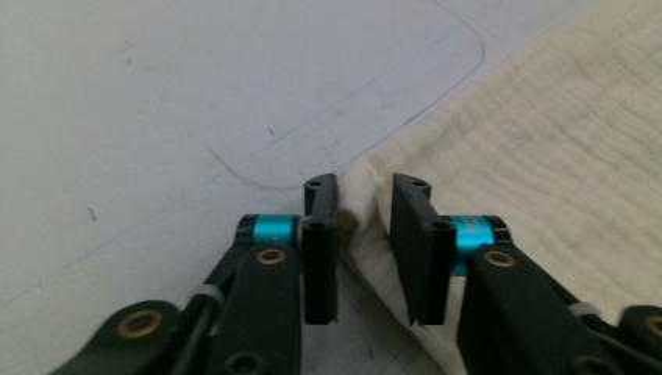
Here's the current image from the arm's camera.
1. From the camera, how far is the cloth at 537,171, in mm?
About 114 mm
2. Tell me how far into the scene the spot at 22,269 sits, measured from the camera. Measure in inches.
About 4.0 in
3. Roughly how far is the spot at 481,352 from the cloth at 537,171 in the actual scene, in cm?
About 7.5 cm
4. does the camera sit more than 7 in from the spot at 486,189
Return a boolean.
False
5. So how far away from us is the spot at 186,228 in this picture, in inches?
About 4.4 in
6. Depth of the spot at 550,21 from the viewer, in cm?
About 18.9 cm
